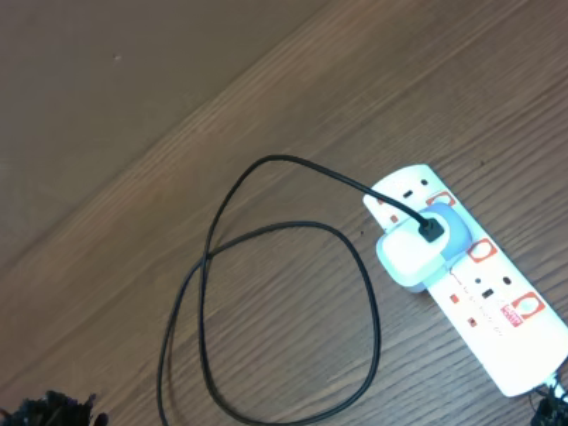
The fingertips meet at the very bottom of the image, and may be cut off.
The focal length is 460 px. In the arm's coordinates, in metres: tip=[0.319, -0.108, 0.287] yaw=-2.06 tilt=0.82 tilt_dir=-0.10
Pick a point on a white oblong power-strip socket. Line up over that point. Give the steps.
White oblong power-strip socket: pixel (517, 336)
Spot straight below the gripper: (457, 408)
Gap right in the picture ≈ 0.049 m
Gap up in the picture ≈ 0.050 m
Picture right, in the arm's axes = (cos(yaw), sin(yaw)) = (cos(-2.06), sin(-2.06)) = (-0.470, -0.883)
Picture up, in the arm's axes = (-sin(yaw), cos(yaw)) = (0.883, -0.470)
Move = gap right × picture right + gap up × picture up = 0.049 × (-0.470, -0.883) + 0.050 × (0.883, -0.470) = (0.021, -0.067) m
Target = tip + move = (0.319, -0.108) + (0.021, -0.067) = (0.340, -0.175) m
Length of the move = √(0.021² + (-0.067)²) = 0.070 m
Lined up already (within 0.02 m)? 0.070 ≥ 0.02, so no
